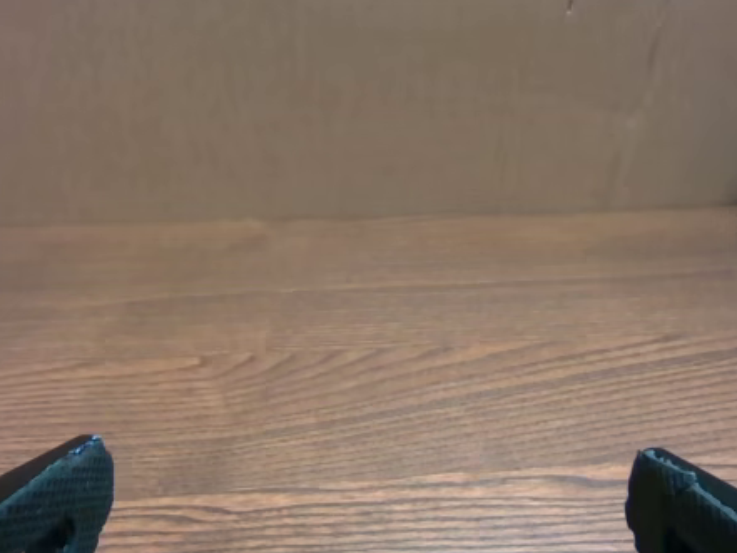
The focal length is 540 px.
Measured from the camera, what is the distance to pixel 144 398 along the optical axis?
360 millimetres

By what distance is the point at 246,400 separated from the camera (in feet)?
1.178

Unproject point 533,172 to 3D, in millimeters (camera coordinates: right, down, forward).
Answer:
(187, -117, 612)

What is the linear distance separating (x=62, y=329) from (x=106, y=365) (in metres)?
0.067

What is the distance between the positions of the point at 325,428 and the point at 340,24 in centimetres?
37.2

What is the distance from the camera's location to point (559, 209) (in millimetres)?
642

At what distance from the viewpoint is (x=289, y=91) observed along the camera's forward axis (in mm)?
537

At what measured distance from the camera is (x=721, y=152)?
24.52 inches

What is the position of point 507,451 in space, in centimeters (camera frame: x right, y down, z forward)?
(8.3, 10.5, 32.3)

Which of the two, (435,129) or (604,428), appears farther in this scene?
(435,129)

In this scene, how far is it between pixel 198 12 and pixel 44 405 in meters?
0.356

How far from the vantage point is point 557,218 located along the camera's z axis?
626 millimetres

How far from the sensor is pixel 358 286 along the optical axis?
1.603 feet

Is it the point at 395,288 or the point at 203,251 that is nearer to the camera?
the point at 395,288

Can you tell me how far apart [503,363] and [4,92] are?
51.7cm

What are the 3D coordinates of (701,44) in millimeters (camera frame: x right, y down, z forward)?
(344, -240, 552)

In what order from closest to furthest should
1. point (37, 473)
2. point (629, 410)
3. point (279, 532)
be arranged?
point (37, 473) → point (279, 532) → point (629, 410)

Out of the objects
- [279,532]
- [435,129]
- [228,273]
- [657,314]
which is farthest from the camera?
[435,129]

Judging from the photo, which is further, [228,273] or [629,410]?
[228,273]

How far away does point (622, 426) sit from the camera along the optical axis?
340 mm

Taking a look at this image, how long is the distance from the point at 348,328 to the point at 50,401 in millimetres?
211

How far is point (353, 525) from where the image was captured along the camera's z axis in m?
0.279

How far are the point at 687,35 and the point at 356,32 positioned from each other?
1.112 feet
